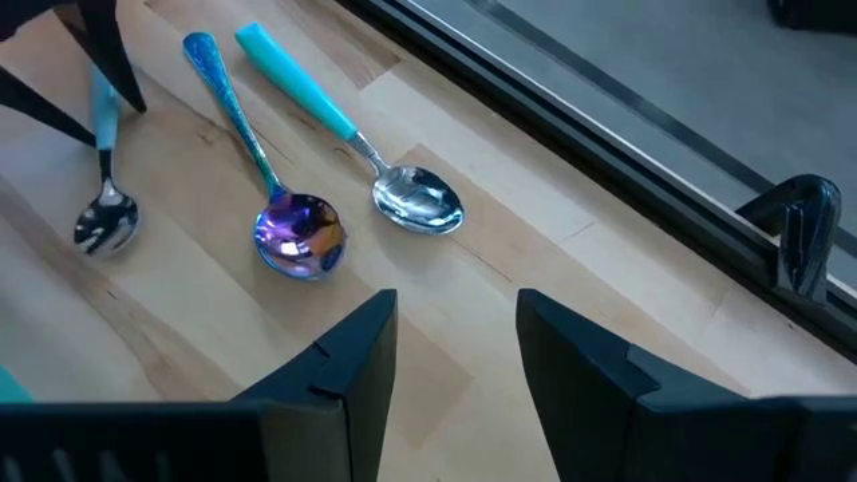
> To centre the purple spoon at 299,233, which direction would be productive to pan, right or left?
Left.
> Which side edge of the image does the teal handle at 275,62 manage to be nearer to than the silver spoon at 415,198, left or right?
Left.
> Where would the purple spoon at 299,233 land, top or bottom, once the image is given a quarter-turn counterclockwise?
Bottom.
> Which border of the image, right or left, is nearer to the teal handle at 275,62?
Left.
